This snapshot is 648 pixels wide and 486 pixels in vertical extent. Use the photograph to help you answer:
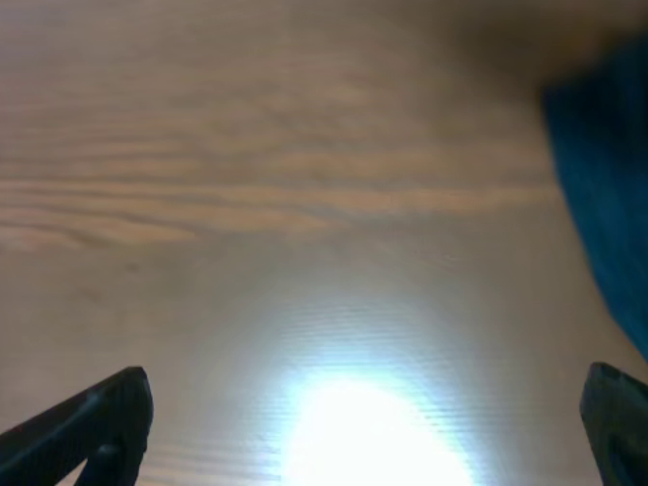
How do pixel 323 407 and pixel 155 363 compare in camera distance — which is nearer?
pixel 323 407

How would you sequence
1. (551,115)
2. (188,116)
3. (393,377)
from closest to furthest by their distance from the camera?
(551,115)
(393,377)
(188,116)

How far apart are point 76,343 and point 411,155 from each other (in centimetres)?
27.7

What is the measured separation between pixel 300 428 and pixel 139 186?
0.20m

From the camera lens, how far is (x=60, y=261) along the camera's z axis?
1.114 feet

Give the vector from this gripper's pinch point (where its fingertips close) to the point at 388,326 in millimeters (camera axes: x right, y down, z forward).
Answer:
(33, 19, 184)

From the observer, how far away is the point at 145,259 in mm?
321

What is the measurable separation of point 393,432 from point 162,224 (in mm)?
210

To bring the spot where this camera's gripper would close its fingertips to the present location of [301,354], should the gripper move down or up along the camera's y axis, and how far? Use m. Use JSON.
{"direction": "down", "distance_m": 0.040}

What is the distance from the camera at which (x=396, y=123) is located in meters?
0.27

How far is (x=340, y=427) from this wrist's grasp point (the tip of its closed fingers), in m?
0.21

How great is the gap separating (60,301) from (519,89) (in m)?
0.35

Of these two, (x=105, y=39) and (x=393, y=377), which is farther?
(x=105, y=39)

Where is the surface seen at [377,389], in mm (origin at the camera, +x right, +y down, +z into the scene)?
(35, 95, 281)

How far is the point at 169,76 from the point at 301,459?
0.28 meters

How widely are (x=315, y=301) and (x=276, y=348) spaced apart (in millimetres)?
42

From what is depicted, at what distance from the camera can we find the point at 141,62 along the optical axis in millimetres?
318

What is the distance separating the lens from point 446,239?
268 millimetres

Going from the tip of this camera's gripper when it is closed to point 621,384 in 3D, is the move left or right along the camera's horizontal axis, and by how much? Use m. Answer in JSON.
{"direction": "right", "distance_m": 0.049}

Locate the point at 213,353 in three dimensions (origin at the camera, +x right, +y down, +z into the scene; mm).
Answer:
(-75, 76, 310)

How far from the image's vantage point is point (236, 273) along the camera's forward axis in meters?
0.30

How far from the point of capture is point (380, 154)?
276 mm

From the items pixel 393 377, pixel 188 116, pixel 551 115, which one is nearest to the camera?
pixel 551 115

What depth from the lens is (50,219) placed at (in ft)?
1.12

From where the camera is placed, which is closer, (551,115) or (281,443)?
(551,115)

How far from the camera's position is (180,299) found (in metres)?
0.32

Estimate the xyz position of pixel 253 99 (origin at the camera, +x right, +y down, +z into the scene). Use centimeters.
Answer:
(-4.7, -9.6, 29.7)
